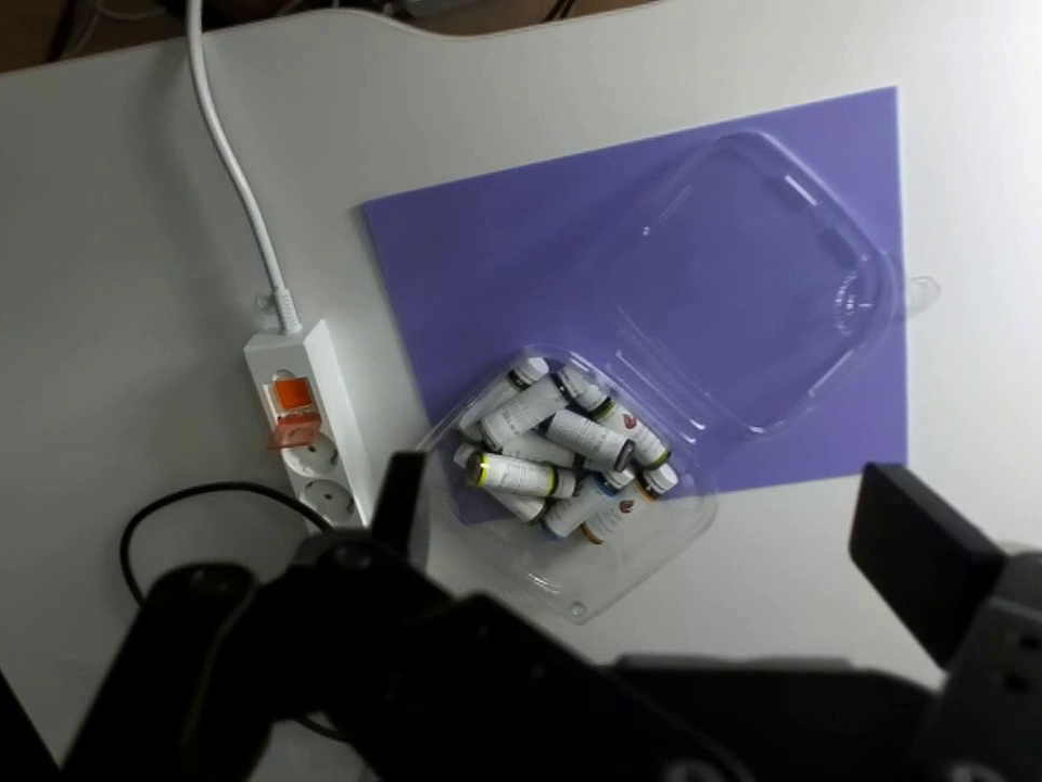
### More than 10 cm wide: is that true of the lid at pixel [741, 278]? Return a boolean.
true

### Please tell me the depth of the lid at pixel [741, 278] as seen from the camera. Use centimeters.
51.7 cm

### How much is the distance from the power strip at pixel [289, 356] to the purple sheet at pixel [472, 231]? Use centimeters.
14.8 cm

